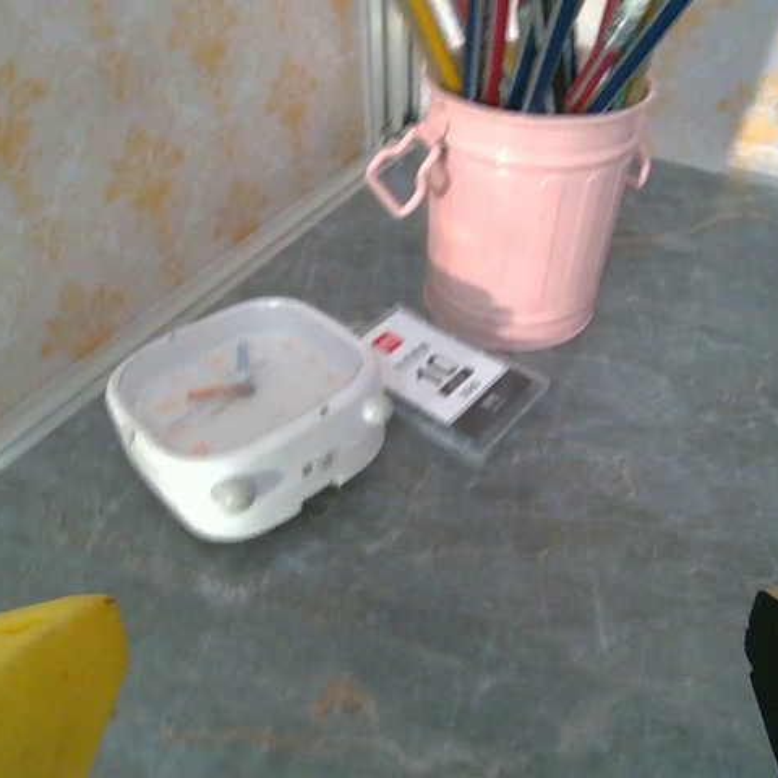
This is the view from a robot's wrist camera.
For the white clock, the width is 9.3 centimetres.
